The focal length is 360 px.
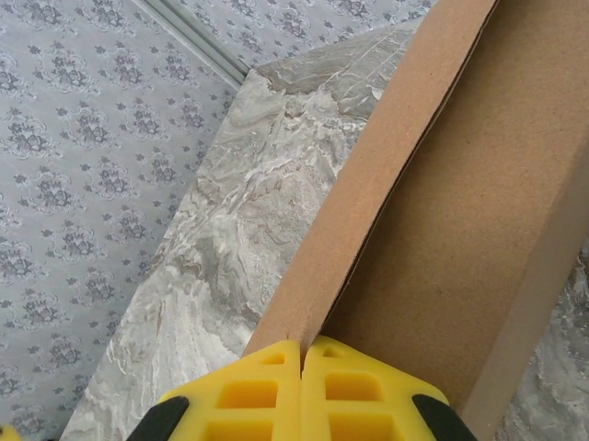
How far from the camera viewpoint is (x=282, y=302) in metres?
0.11

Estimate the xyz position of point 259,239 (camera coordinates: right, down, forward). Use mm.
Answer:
(-43, 22, 421)

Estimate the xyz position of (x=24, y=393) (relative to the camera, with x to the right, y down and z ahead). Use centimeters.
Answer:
(-42.5, 27.1, 55.8)

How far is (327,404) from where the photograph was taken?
0.06 metres

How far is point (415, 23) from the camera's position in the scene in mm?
396

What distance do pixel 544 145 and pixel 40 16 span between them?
2.147ft

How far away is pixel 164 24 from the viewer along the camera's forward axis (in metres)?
0.61

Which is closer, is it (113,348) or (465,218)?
(465,218)

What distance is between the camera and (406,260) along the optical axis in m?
0.10

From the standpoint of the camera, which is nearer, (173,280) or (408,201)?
(408,201)

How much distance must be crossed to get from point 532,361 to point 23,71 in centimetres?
66.8

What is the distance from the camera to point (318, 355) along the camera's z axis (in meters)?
0.08

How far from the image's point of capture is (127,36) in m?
0.58

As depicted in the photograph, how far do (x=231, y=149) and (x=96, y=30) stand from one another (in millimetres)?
278

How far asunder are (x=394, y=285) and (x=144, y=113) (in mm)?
623

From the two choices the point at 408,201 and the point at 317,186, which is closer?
the point at 408,201

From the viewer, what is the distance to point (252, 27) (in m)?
0.57
